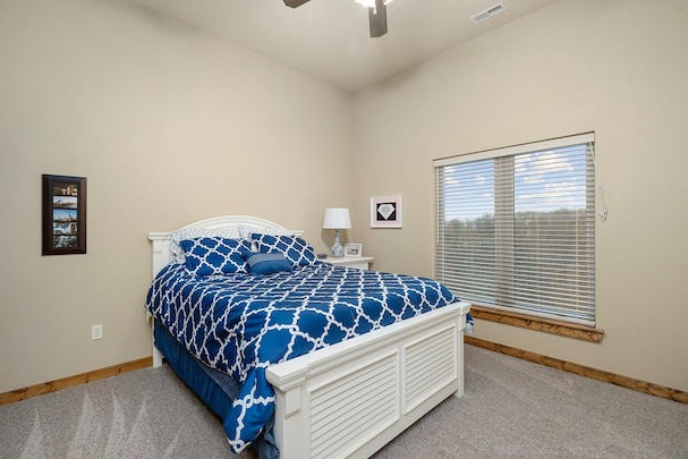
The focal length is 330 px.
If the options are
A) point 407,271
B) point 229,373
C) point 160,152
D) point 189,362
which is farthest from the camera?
point 407,271

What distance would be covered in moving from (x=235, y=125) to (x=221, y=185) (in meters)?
0.67

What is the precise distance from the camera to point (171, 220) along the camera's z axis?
303 cm

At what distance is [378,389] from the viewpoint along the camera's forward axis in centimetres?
176

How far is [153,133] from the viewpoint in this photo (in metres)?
2.92

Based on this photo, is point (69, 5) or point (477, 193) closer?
point (69, 5)

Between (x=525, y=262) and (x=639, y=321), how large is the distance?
0.88m

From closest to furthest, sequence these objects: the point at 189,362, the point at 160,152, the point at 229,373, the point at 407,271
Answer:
the point at 229,373 < the point at 189,362 < the point at 160,152 < the point at 407,271

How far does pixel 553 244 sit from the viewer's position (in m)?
2.92

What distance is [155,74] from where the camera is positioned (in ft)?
9.61

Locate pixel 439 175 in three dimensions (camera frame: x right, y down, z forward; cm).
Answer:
(107, -61, 375)

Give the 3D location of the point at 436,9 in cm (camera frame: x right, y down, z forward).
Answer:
(81, -192, 288)

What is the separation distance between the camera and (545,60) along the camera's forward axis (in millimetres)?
2892

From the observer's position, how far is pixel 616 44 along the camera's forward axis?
2544 millimetres

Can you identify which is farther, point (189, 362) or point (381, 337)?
point (189, 362)

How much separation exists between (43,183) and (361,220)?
3290 mm

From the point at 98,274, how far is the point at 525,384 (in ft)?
11.3

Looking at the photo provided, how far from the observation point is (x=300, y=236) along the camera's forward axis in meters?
4.07

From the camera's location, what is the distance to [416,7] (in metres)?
2.84

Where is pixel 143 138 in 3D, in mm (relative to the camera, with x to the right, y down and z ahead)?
(-1751, -791, 2864)

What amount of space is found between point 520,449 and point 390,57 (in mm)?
3667

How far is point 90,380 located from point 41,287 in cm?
81

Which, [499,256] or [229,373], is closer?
[229,373]
